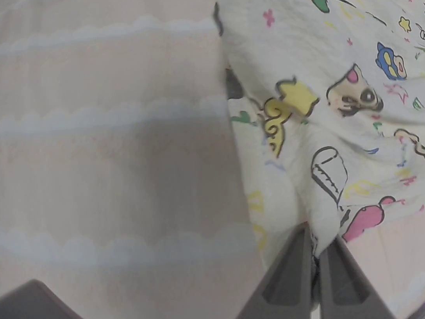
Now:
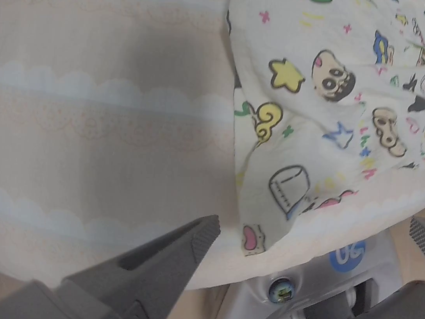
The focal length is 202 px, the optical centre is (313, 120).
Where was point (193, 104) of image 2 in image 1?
[215, 237]
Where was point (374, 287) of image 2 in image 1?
out of view
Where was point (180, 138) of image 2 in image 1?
[213, 278]
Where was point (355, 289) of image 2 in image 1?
out of view
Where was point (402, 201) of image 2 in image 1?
out of view
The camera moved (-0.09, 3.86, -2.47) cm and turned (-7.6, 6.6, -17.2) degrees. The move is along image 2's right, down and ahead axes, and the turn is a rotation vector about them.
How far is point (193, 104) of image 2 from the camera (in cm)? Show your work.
Same point in image 1: (215, 237)
Lens distortion: too large to triangulate
Depth ≈ 11.2 cm
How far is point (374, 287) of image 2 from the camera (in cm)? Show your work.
Same point in image 1: out of view, so can't triangulate
Depth ≈ 40.4 cm
